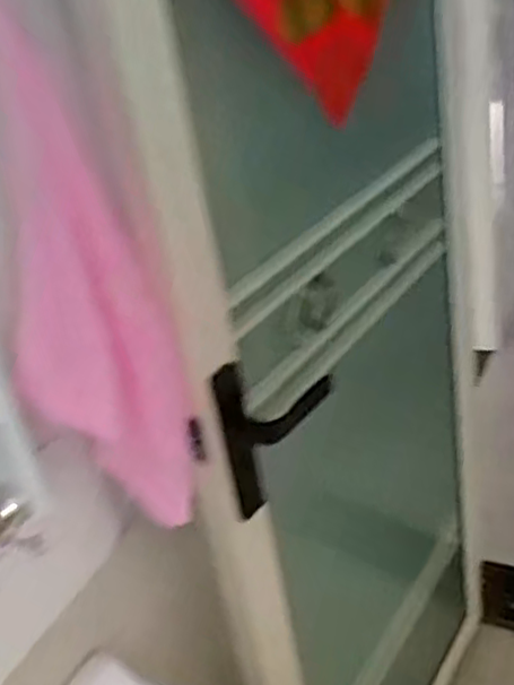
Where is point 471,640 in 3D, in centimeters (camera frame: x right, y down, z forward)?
(46.3, 64.1, 165.6)

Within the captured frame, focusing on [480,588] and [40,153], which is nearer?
[40,153]

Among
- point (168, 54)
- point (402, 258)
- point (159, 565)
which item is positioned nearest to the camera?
point (168, 54)

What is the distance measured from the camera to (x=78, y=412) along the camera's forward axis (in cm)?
64.6

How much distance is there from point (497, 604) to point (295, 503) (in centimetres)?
53.4

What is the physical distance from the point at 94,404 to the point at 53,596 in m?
0.194

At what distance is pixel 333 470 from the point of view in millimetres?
1914

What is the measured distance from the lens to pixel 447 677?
162.7 centimetres

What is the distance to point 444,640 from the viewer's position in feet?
5.437

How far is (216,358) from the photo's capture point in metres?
0.750

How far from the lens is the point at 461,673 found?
1630 millimetres

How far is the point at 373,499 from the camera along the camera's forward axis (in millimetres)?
1964

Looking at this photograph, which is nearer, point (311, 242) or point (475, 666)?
point (311, 242)

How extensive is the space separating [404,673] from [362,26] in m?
1.321

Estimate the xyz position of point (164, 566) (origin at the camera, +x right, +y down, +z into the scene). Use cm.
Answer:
(-10.2, 24.7, 85.1)

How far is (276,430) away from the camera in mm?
778

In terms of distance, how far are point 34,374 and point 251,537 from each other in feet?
1.197

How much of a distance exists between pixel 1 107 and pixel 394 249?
24.67 inches

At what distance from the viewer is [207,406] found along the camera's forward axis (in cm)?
74.3

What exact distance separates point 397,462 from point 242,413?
1202 millimetres

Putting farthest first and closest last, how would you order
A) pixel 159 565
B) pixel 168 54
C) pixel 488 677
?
1. pixel 488 677
2. pixel 159 565
3. pixel 168 54

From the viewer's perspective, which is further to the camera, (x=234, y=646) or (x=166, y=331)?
(x=234, y=646)

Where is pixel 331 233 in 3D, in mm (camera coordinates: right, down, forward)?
(90, -131, 920)
